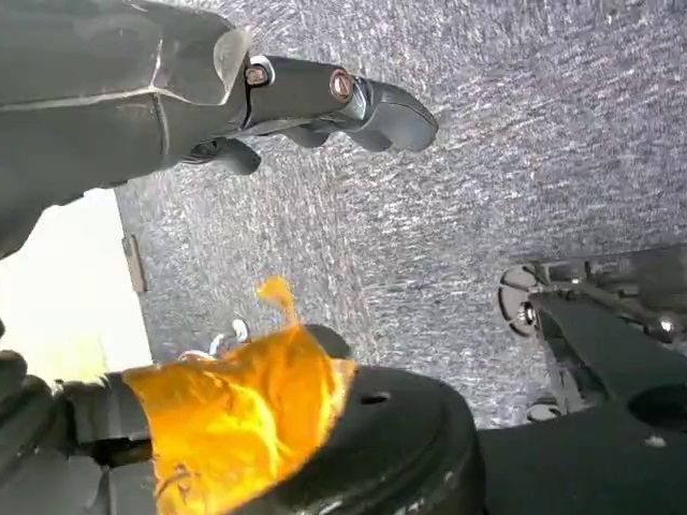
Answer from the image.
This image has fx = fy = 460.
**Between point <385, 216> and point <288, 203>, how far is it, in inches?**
9.8

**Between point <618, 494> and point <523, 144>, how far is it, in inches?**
20.5

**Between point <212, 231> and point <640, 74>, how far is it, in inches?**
36.0

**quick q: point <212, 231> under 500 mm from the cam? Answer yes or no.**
No.

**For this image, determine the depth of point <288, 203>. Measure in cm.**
93.1

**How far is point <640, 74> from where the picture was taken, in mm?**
506

